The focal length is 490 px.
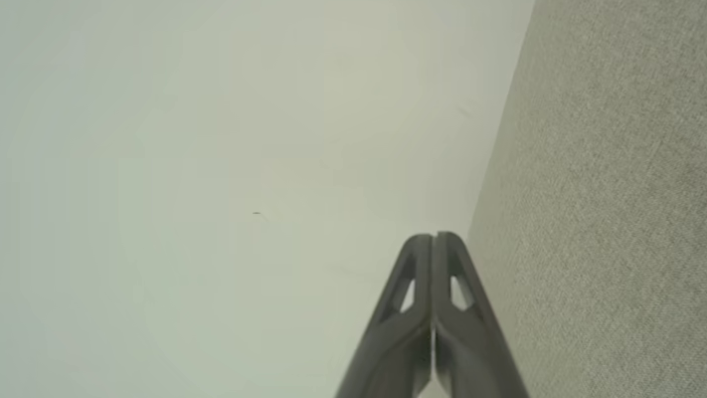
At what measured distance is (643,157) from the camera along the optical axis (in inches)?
7.86

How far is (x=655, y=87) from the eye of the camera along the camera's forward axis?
20.0 cm

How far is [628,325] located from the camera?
7.47 inches

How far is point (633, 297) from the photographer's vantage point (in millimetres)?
189

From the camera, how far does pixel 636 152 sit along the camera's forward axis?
0.678 feet

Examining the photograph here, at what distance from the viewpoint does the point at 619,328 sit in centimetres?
19.5
